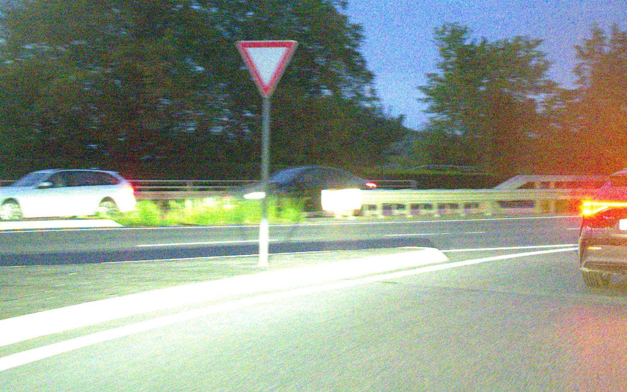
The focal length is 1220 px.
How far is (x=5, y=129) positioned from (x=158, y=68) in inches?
255

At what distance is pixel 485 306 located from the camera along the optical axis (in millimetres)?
13971

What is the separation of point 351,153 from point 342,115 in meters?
3.91

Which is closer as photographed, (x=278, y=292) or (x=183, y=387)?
(x=183, y=387)

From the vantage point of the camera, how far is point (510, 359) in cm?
1010

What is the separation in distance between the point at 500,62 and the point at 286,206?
48.6 m

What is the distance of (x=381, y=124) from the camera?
64.8 m

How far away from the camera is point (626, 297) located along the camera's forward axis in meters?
15.1

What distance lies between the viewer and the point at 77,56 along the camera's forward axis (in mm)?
50863

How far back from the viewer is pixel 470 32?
78.0 meters

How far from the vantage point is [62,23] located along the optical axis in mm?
49273

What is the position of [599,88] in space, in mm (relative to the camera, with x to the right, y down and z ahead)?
(17620, -6541, 74739)

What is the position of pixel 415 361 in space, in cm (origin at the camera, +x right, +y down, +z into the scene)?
(83, 134, 988)

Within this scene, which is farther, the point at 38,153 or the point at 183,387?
the point at 38,153

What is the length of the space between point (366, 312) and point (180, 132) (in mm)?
42281

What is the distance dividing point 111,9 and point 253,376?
4271 cm

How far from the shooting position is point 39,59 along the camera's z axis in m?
52.5

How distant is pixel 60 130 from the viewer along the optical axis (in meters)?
50.5

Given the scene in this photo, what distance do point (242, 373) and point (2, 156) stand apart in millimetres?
40786

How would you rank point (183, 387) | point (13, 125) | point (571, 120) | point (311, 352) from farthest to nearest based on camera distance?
point (571, 120)
point (13, 125)
point (311, 352)
point (183, 387)

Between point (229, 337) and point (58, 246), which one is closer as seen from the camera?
point (229, 337)

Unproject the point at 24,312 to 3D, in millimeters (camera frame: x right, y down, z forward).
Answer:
(-2662, 1061, 11203)

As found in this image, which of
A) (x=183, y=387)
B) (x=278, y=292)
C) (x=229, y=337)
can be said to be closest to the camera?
(x=183, y=387)
